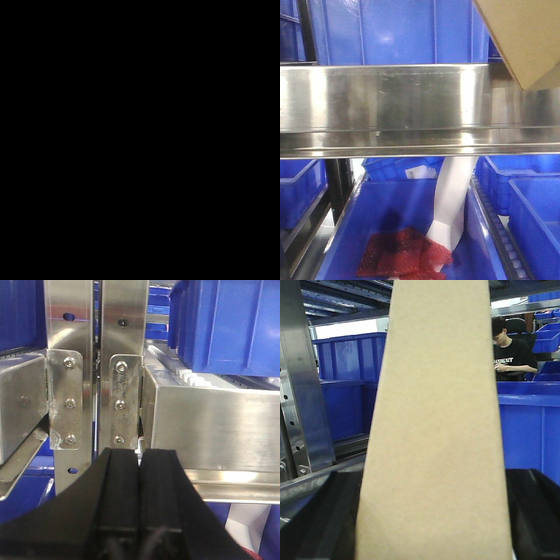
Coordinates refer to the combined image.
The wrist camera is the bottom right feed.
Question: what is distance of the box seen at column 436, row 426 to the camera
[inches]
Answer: 3.6 inches

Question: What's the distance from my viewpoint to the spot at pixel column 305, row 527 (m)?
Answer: 0.078 meters

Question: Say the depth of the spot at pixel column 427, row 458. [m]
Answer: 0.090 meters

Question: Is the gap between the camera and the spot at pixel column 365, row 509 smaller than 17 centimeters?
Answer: yep

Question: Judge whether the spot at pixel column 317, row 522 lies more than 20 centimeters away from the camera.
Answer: nope

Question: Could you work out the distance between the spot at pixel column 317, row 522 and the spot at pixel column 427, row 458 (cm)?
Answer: 3.5 centimeters

